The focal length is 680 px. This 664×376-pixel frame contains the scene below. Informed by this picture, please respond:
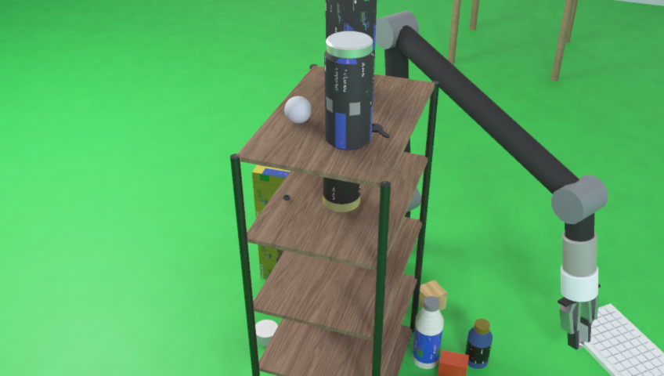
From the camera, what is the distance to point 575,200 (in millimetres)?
1140

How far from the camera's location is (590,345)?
1391 mm

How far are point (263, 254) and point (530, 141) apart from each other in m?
0.645

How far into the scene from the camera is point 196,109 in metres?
2.275

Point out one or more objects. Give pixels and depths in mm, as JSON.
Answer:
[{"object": "cap", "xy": [265, 331], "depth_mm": 1408}, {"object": "bottle", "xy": [479, 344], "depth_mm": 1319}, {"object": "ball", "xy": [297, 110], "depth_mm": 982}]

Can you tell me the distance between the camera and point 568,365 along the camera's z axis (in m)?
1.365

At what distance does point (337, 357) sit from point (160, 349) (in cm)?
42.2

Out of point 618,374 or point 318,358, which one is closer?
point 318,358

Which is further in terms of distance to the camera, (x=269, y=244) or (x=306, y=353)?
(x=306, y=353)

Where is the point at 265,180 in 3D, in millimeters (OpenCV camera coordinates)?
(-138, -15, 1417)

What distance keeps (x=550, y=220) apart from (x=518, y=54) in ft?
3.543

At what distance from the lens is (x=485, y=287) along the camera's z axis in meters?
1.555

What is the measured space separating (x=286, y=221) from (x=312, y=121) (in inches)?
6.24

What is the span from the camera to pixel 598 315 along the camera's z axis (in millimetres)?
1456

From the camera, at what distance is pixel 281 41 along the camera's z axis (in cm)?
276.2

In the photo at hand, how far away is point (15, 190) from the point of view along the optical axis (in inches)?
74.05

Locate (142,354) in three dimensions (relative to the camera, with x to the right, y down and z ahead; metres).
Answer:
(-0.388, 0.340, 1.391)

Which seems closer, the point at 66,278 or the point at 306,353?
the point at 306,353
